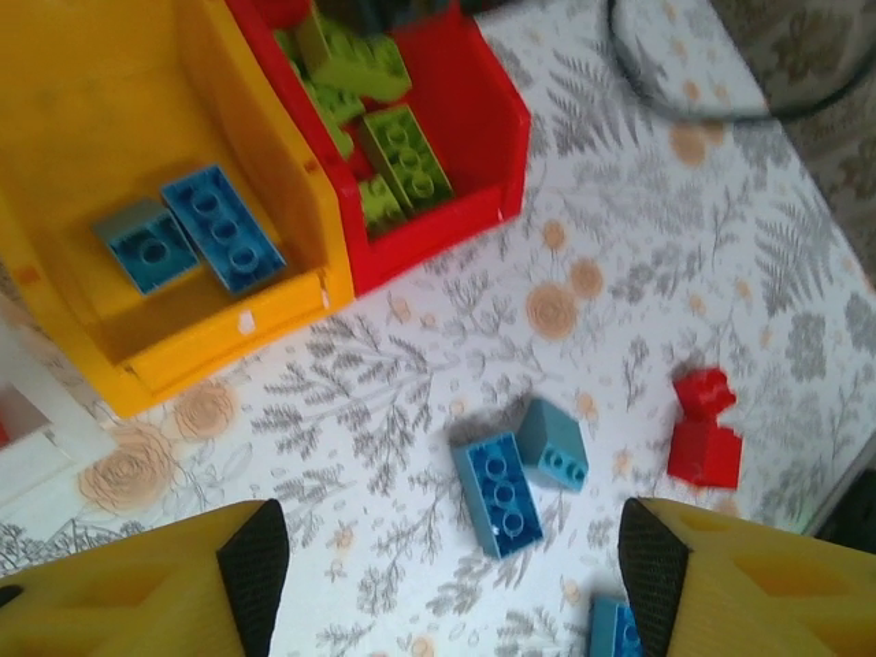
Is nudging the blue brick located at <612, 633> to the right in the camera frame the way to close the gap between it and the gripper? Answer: No.
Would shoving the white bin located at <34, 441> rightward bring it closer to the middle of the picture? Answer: Yes.
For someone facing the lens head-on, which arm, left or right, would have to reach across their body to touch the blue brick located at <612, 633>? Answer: Right.
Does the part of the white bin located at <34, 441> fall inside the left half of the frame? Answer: Yes.
